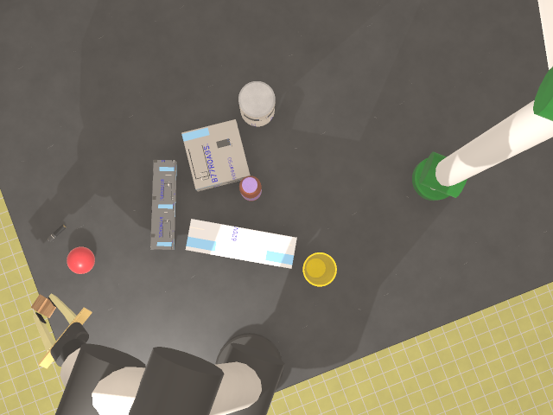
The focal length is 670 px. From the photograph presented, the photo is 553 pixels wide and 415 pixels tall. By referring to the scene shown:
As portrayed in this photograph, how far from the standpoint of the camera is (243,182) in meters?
1.318

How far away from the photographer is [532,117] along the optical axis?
2.842ft

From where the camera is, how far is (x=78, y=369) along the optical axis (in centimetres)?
102.1

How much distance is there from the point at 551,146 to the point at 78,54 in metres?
1.048

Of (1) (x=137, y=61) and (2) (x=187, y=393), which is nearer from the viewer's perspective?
(2) (x=187, y=393)

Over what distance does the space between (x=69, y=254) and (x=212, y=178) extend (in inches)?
13.18

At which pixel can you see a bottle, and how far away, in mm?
[251, 188], 1317 mm

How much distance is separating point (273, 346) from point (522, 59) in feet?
2.700

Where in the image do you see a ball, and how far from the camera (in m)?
(80, 260), 1.379 m

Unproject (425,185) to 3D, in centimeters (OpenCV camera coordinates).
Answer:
(30.1, -4.4, 136.0)

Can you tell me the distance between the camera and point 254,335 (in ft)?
4.595

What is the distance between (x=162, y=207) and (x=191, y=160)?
11.6cm

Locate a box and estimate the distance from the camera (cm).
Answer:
(163, 205), 141.0 cm

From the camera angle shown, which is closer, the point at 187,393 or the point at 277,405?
the point at 187,393

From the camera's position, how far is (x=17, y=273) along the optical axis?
2342mm

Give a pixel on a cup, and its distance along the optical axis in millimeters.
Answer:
[320, 269], 1437 millimeters

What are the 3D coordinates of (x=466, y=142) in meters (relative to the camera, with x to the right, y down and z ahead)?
(0.412, -0.142, 1.463)

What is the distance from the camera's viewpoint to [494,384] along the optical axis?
2341 mm

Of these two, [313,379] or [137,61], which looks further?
[313,379]

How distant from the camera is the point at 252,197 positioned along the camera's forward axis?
1.358 meters

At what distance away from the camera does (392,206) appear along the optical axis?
1.452m
